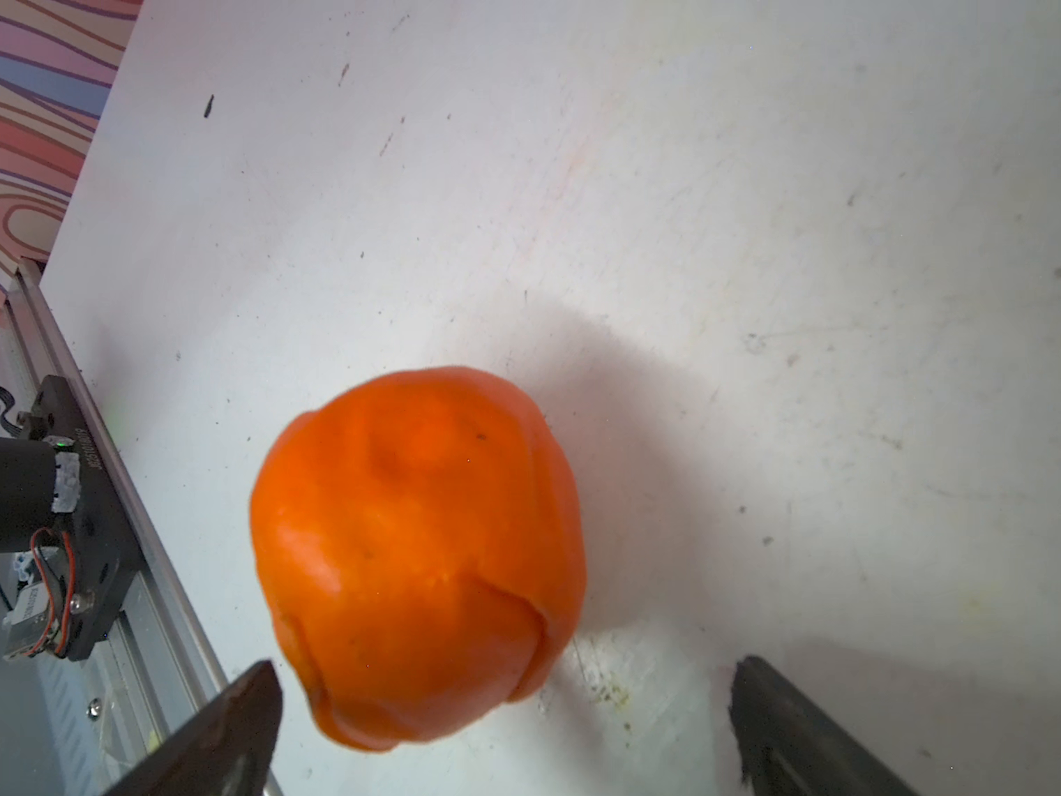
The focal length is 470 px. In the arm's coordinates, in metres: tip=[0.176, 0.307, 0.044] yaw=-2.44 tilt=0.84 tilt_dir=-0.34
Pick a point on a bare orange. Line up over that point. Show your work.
Bare orange: at (423, 559)
Where the gripper would land: (512, 685)
Error right in the picture ≈ -0.001 m
Error up in the picture ≈ 0.023 m
Picture right, in the arm's axes = (cos(yaw), sin(yaw)) = (cos(-2.44), sin(-2.44)) = (-0.764, -0.645)
Picture up, in the arm's axes = (-sin(yaw), cos(yaw)) = (0.645, -0.764)
Move = error right * picture right + error up * picture up = -0.001 * (-0.764, -0.645) + 0.023 * (0.645, -0.764) = (0.016, -0.017) m
Goal = tip + move = (0.176, 0.307) + (0.016, -0.017) = (0.192, 0.290) m
Length of the move = sqrt(0.016^2 + (-0.017)^2) = 0.023 m
Lined up already (within 0.02 m)? 0.023 >= 0.02, so no
